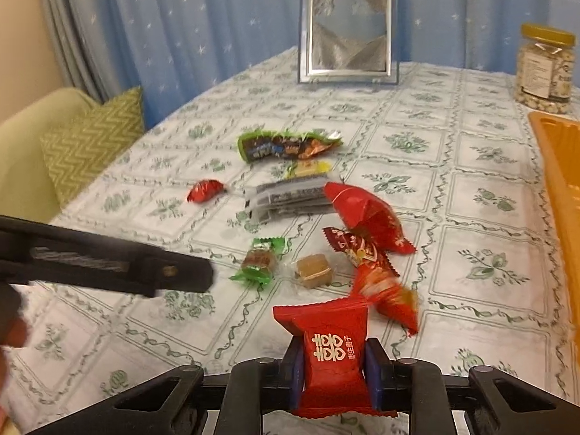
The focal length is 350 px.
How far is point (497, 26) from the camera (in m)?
0.59
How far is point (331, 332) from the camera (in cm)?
13.7
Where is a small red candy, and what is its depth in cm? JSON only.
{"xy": [202, 191], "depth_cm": 31.6}
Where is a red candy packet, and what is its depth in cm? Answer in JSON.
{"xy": [364, 215], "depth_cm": 21.8}
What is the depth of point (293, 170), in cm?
34.0
